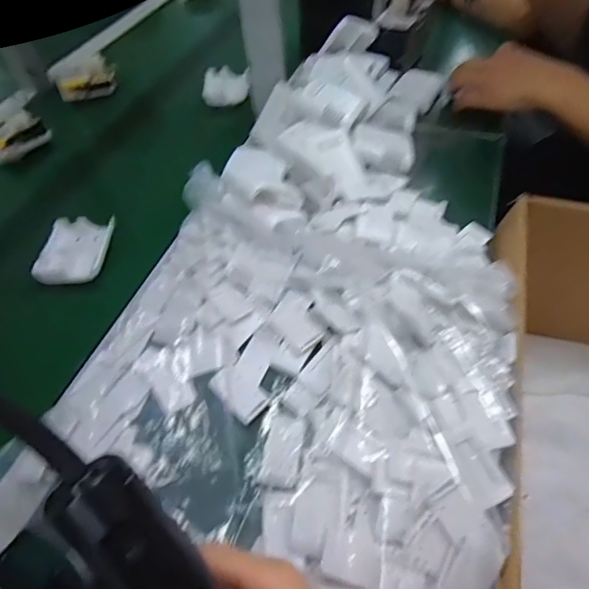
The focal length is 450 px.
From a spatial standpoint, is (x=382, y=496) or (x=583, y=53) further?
(x=583, y=53)

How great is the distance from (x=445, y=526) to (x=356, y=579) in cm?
6.5

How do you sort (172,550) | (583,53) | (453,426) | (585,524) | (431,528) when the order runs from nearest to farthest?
(172,550), (431,528), (453,426), (585,524), (583,53)

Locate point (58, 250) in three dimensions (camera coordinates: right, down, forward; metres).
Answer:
(-0.266, -0.050, 0.504)

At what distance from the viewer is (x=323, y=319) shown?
414 millimetres

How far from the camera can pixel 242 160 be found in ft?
1.87

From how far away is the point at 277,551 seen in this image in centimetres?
29.7

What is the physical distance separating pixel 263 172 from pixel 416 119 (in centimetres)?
24.6

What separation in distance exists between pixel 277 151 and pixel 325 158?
0.08 metres

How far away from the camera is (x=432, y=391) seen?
13.16 inches

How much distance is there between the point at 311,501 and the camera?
0.32 metres

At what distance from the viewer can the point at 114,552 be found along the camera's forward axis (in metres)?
0.17

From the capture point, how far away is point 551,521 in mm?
480

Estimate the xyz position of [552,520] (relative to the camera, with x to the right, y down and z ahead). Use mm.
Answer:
(277, 243, 480)

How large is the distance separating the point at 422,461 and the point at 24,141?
0.66m

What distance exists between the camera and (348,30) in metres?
0.66

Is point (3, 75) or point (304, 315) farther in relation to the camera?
point (3, 75)

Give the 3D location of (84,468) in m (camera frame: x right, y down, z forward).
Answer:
(-0.083, 0.069, 0.178)

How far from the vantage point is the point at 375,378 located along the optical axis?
1.161 ft

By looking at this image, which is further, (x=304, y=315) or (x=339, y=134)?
(x=339, y=134)

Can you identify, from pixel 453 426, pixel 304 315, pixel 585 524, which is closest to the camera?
pixel 453 426

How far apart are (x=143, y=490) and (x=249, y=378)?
0.19m

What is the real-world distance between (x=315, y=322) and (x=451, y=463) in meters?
0.17
